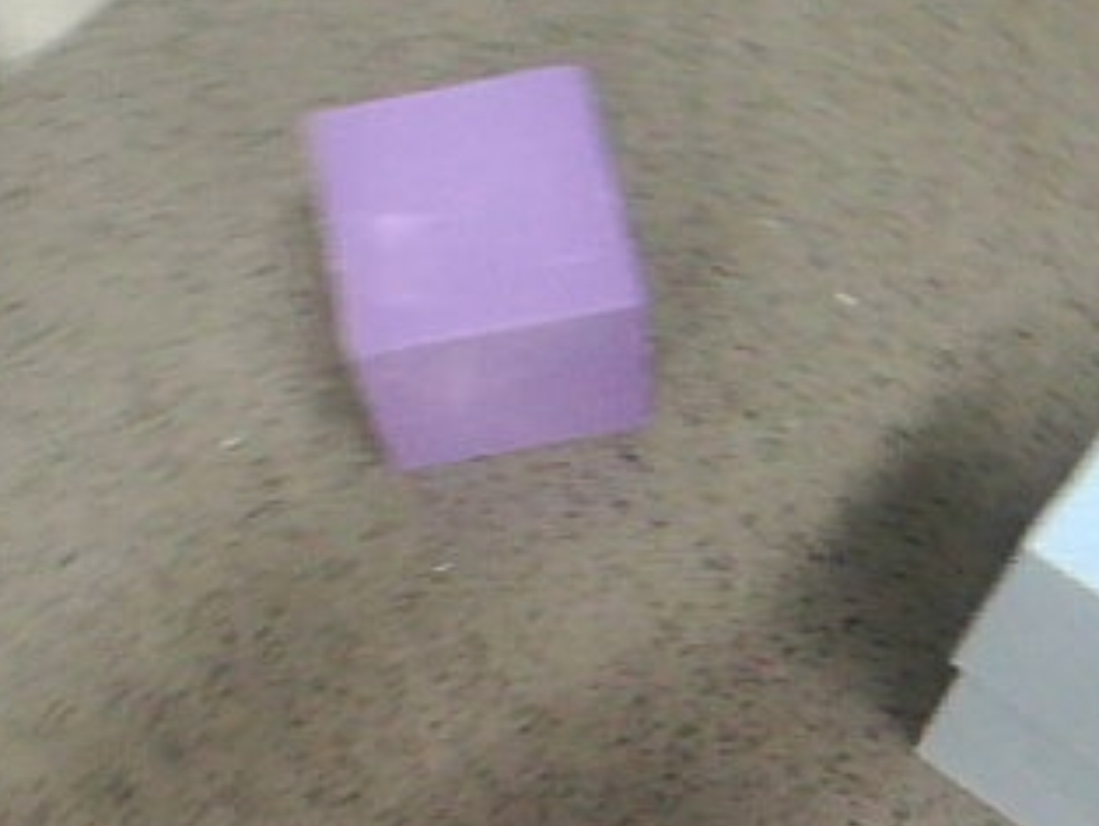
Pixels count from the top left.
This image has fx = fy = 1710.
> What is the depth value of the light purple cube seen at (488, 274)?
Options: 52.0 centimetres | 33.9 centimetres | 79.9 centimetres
33.9 centimetres
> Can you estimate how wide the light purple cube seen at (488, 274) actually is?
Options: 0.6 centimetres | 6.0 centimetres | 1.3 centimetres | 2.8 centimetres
6.0 centimetres
